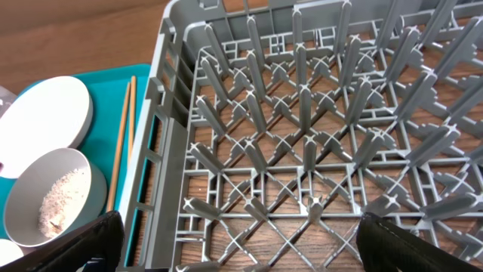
The chopstick @ (115, 177) vs the white bowl @ (64, 159), closer to tool tip? Answer in a sentence.
The chopstick is the nearer one.
